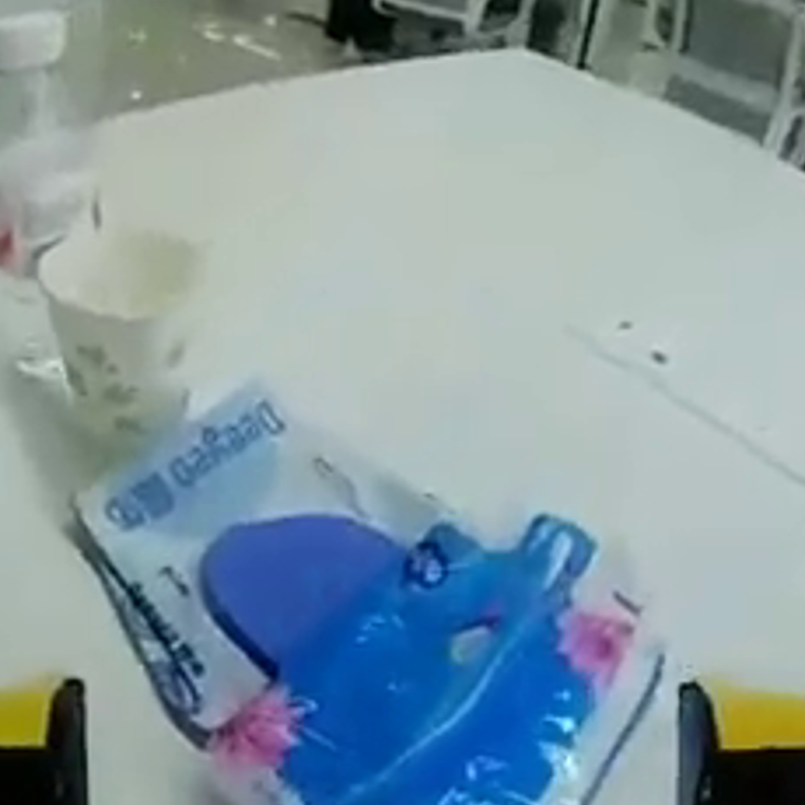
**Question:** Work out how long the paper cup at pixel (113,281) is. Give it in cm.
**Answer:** approximately 9.1cm

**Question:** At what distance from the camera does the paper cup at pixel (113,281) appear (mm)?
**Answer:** approximately 290mm

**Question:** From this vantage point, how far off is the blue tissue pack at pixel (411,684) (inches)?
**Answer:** approximately 8.5in

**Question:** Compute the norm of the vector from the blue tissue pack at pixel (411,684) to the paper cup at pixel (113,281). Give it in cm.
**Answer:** approximately 19.4cm

